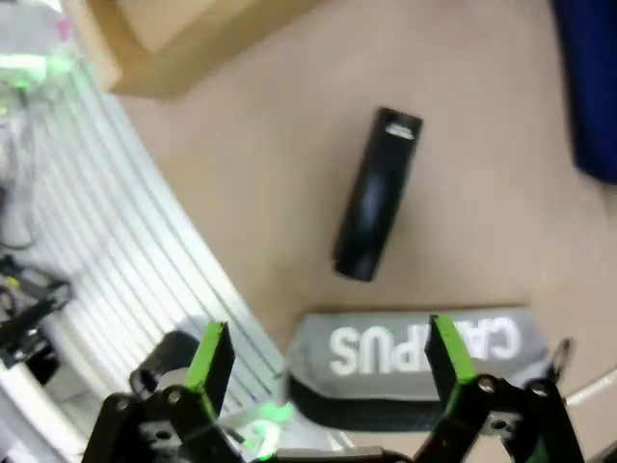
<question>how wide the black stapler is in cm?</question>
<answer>3.0 centimeters</answer>
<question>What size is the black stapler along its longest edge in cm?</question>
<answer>11.0 centimeters</answer>
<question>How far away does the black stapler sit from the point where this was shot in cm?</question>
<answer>21.0 centimeters</answer>
